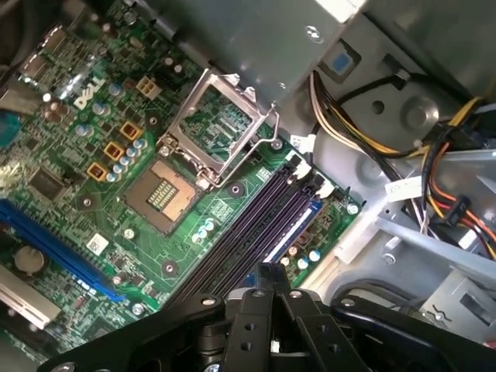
the bare processor socket located at (164,195) → the green motherboard located at (101,194) length ... 5 cm
the bare processor socket grasp width ... 4 cm
